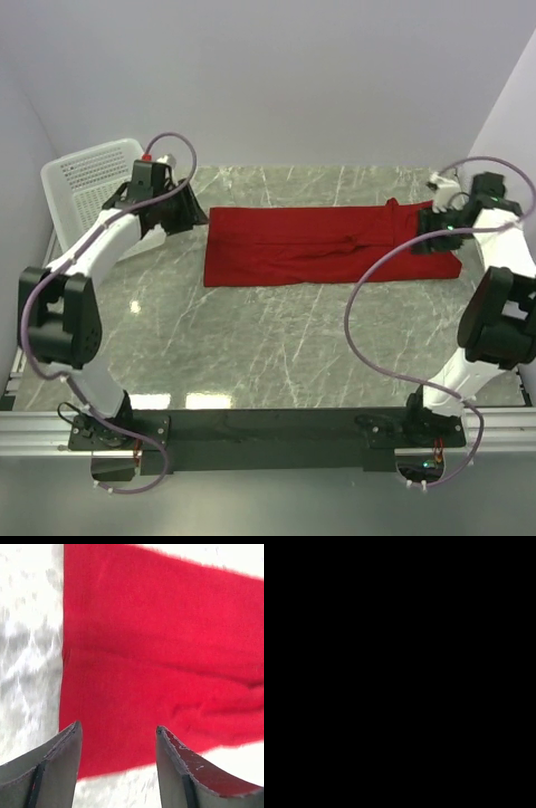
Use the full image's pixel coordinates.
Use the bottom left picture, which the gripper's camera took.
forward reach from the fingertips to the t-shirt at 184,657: 17cm
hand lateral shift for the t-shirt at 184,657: 7cm right
